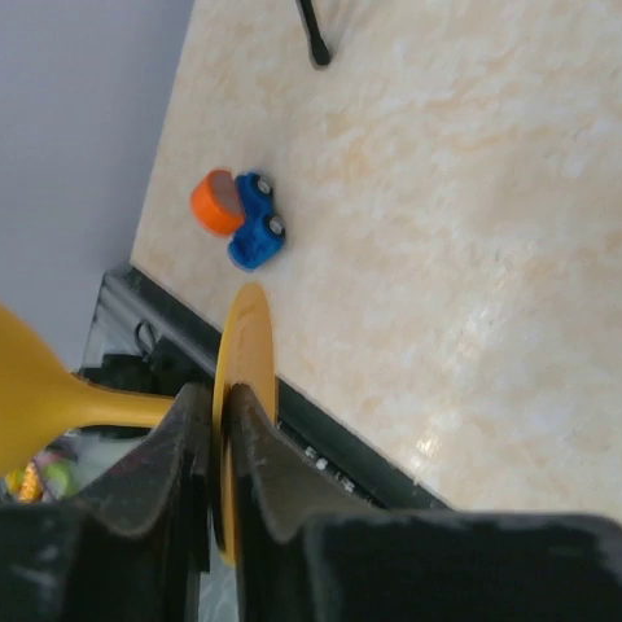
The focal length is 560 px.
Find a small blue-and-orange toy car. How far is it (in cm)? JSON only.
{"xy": [232, 206], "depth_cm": 54.7}
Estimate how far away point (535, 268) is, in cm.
36.7
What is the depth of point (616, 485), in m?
0.323
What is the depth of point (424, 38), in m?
0.445
